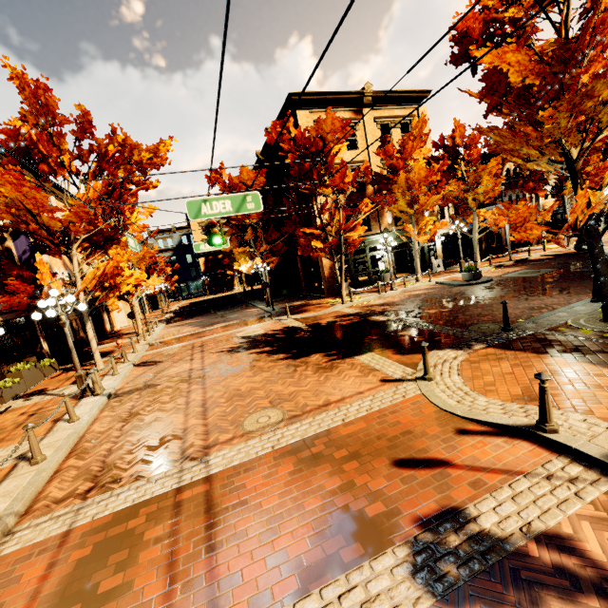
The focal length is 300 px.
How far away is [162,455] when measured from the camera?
19.7ft

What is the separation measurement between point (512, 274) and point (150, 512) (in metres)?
20.5

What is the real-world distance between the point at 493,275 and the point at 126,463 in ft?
68.3

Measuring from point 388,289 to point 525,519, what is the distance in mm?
18321

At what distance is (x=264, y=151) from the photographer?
94.6 ft

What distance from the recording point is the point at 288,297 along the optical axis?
90.8 ft

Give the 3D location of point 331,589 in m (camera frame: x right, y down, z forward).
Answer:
(0.27, 2.82, 3.00)

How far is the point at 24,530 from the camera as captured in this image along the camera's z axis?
4.66 meters

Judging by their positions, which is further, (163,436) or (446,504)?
(163,436)

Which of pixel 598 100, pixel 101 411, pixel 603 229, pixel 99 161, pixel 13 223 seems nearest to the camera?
pixel 598 100

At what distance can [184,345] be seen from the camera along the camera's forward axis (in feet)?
53.3

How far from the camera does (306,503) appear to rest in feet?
13.5

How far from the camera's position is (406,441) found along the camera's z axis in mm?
4980

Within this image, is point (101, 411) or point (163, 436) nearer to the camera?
point (163, 436)

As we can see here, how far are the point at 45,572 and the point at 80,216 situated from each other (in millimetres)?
11497

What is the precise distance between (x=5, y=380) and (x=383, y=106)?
27.9 meters

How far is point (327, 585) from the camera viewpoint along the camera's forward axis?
304 centimetres

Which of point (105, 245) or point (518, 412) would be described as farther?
point (105, 245)

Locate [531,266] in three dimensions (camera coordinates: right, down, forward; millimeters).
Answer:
(14583, -2405, 19484)

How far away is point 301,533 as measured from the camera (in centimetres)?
368

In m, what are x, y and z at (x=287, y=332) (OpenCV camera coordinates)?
(-0.80, 1.35, 14.59)

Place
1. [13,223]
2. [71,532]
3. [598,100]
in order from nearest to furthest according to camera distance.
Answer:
[71,532] → [598,100] → [13,223]

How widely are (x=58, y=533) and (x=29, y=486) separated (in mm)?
1765
